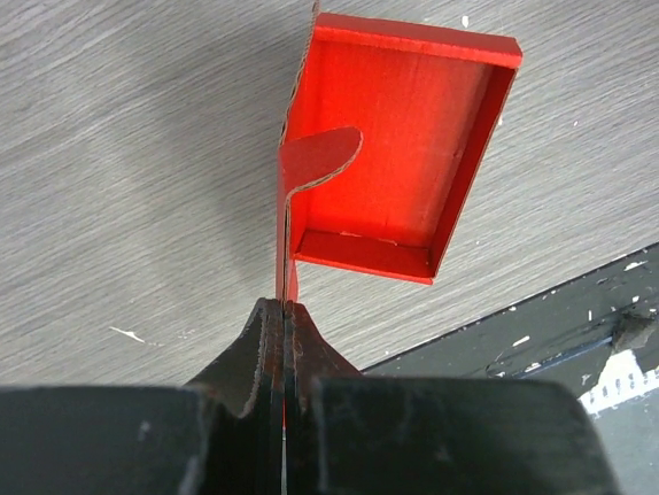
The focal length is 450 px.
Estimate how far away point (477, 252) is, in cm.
30.1
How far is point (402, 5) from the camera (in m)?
0.242
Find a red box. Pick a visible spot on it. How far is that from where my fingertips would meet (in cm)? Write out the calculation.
Where the fingertips would meet: at (282, 308), depth ≈ 14.9 cm
Red box: at (423, 90), depth ≈ 20.1 cm
Ahead = object depth - fingertip depth = 20.1 - 14.9 = 5.2 cm
Right of the fingertips ≈ 6.2 cm
Down from the fingertips ≈ -9.1 cm
Straight-line distance = √(ahead² + right² + down²) = √(5.2² + 6.2² + (-9.1)²) = 12.2 cm
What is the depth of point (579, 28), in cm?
25.6
